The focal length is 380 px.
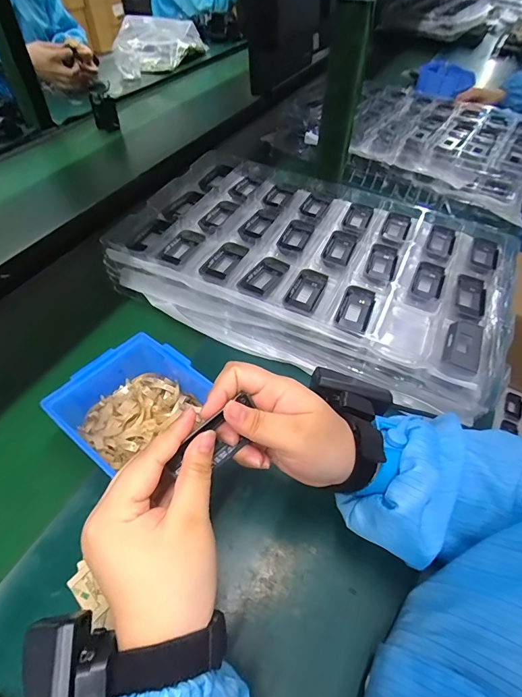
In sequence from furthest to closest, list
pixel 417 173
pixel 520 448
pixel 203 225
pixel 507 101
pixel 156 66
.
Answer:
pixel 156 66 → pixel 507 101 → pixel 417 173 → pixel 203 225 → pixel 520 448

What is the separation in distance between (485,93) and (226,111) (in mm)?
808

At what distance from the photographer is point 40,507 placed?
1.249 ft

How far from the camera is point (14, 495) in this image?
1.272ft

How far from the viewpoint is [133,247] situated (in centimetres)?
50.5

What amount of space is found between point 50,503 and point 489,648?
0.382 meters

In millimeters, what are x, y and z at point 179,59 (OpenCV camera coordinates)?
(-258, -912, 1218)

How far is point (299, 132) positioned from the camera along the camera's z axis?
31.96 inches

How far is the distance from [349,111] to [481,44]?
1199mm

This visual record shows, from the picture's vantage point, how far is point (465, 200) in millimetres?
673

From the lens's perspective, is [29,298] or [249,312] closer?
[249,312]

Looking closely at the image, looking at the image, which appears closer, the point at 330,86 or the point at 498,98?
the point at 330,86

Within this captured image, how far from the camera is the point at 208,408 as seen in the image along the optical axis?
0.270 m

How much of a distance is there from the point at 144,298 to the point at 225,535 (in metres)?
0.326

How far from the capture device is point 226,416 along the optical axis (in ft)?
0.853

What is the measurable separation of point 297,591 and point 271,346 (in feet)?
0.847

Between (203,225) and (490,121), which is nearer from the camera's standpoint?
(203,225)

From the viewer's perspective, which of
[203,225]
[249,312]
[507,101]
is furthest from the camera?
[507,101]

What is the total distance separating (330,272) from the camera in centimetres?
49.0

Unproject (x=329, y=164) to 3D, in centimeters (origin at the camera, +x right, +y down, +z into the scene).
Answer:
(12.6, -33.8, 69.8)

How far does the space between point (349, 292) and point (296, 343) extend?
3.55 inches

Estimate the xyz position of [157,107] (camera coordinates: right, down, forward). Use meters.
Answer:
(-0.342, -0.798, 1.278)

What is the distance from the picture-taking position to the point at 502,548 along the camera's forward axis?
0.273m
